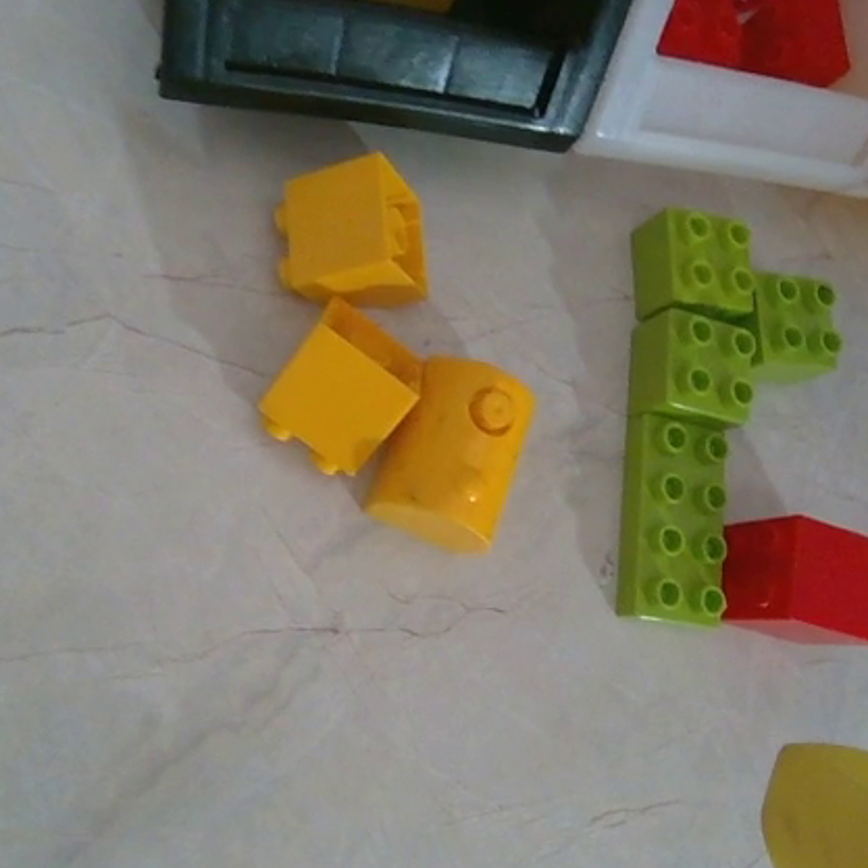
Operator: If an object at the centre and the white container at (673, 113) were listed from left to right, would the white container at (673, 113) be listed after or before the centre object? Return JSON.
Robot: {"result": "after"}
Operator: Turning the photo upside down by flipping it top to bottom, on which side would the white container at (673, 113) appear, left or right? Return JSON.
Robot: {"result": "right"}
